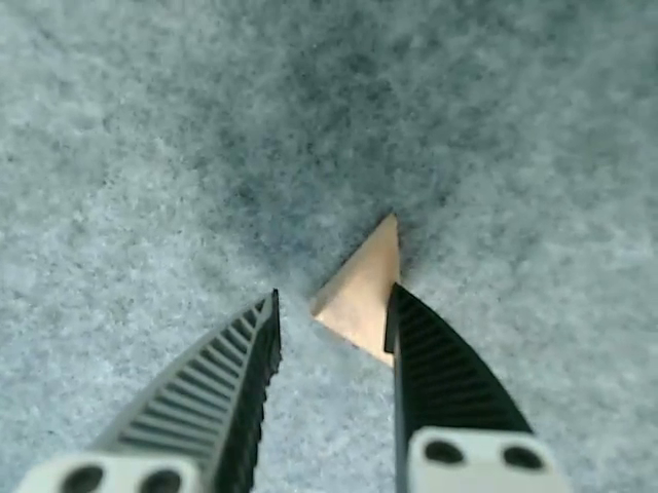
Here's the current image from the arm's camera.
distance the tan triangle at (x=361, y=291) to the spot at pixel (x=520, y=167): 56 millimeters
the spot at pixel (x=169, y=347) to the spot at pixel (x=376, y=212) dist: 80 millimeters
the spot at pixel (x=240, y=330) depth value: 110 millimeters
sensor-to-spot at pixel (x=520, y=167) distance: 131 millimeters
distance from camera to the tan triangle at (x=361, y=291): 133 millimeters
